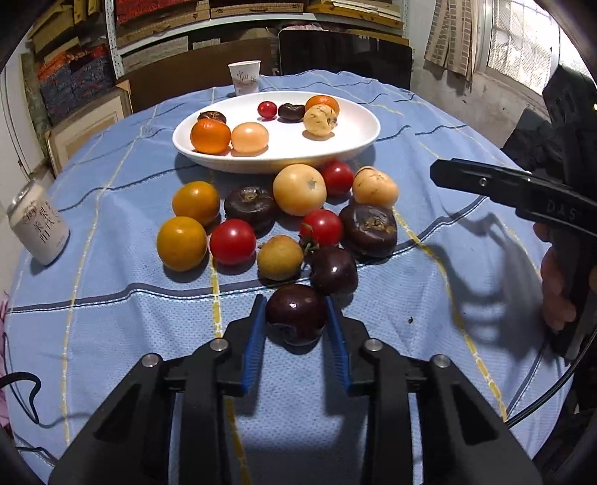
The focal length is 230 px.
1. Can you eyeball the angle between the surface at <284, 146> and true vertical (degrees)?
88°
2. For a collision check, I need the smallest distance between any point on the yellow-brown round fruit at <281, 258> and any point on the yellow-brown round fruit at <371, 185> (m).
0.066 m
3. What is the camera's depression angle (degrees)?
52°
